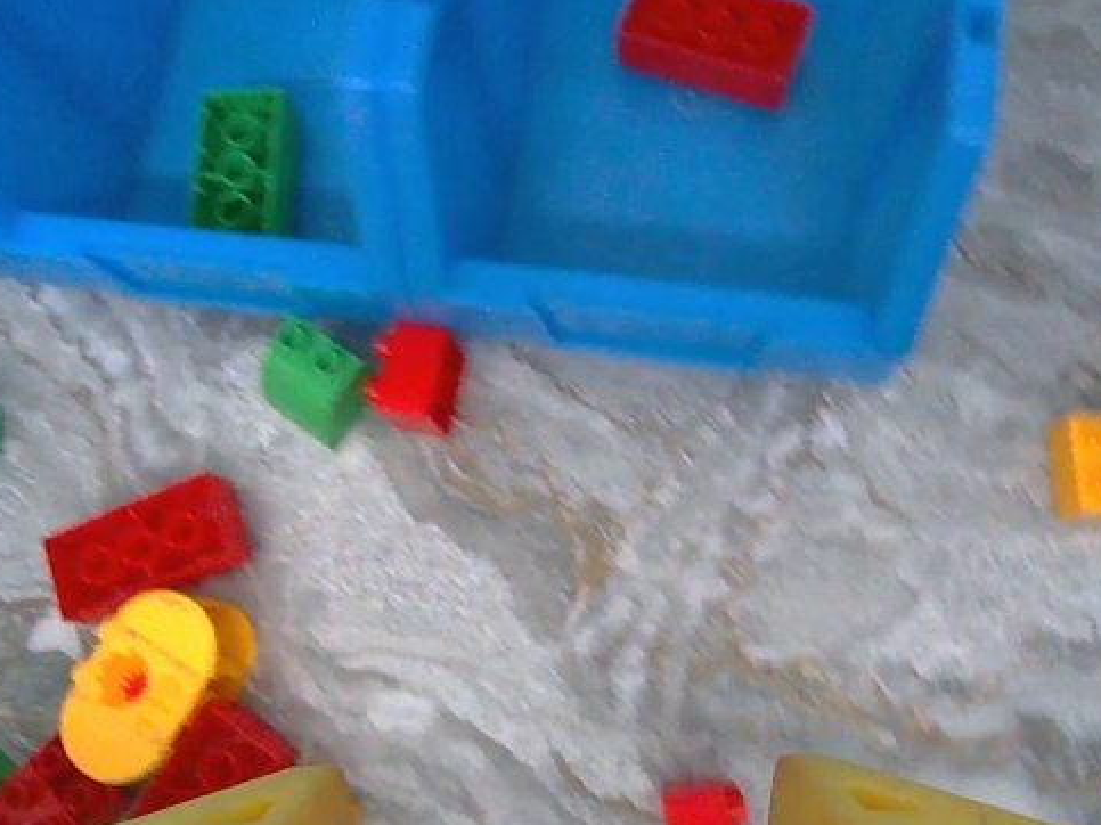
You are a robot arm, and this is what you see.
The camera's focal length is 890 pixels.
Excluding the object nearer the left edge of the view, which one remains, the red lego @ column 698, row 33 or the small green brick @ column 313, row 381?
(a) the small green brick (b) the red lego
b
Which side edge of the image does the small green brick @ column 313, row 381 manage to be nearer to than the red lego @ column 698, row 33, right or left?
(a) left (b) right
a
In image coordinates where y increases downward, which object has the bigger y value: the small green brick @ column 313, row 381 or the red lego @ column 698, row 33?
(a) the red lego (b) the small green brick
b
